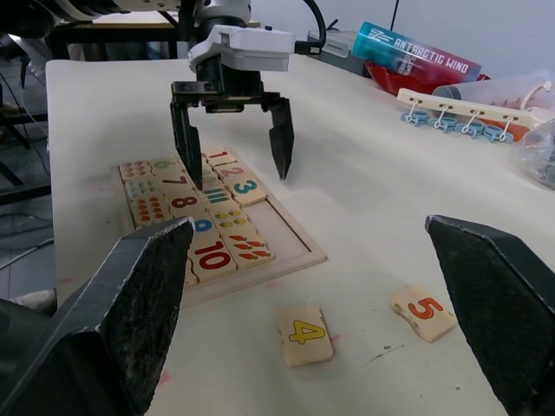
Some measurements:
The image puts point (x=545, y=87) at a depth of 0.51 meters.
The estimated depth of point (x=187, y=86) from the camera is 0.27 meters.
The range from the camera to point (x=504, y=158) is 0.42 meters.
Point (x=205, y=246) is more remote from the camera than point (x=316, y=380) by 0.07 meters.
The z-distance from the camera to point (x=367, y=319) is 0.21 meters.
Looking through the camera, point (x=338, y=333) is about 0.20 meters away.
